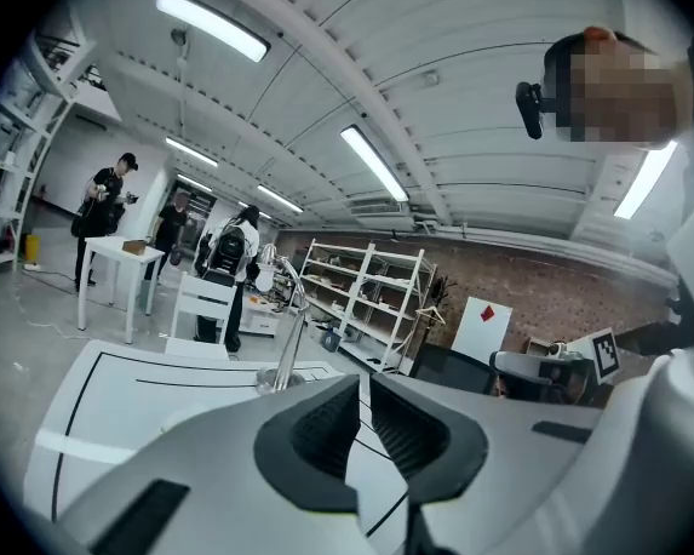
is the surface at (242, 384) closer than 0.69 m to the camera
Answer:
yes
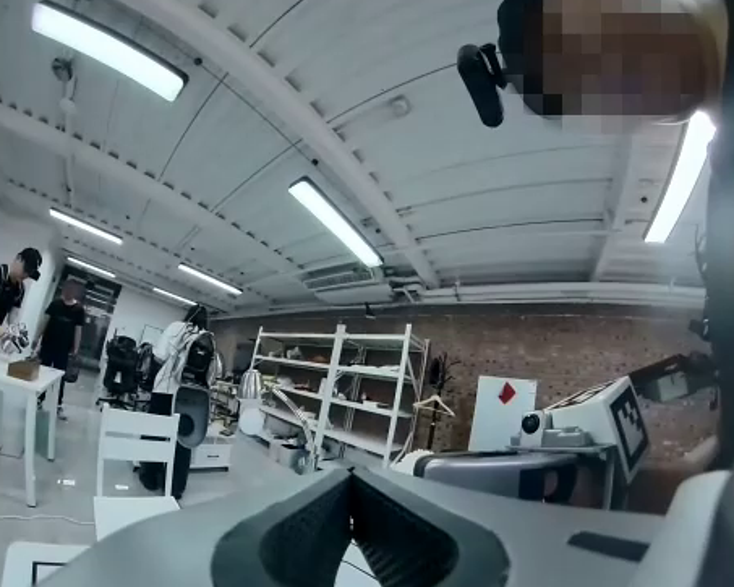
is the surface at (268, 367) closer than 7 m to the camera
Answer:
yes
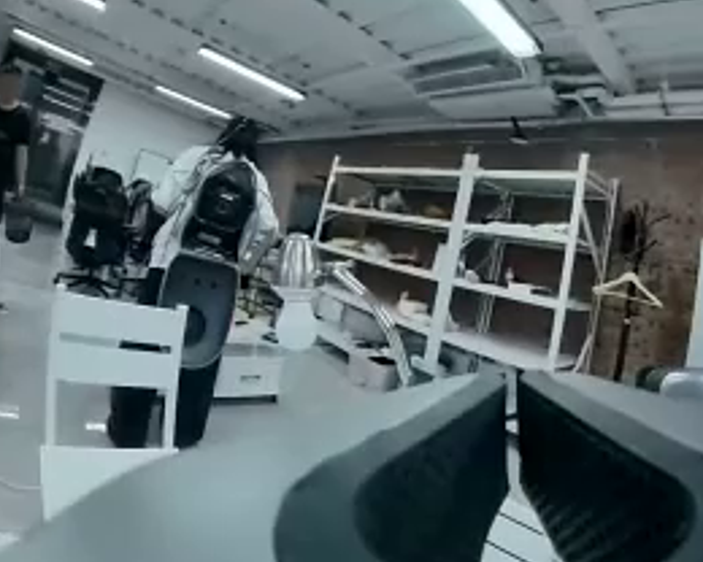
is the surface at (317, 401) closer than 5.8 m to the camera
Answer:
yes
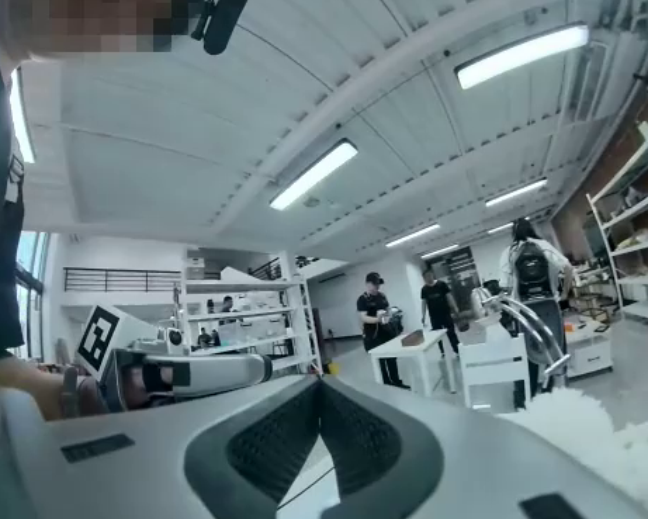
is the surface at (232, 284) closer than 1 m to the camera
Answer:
no
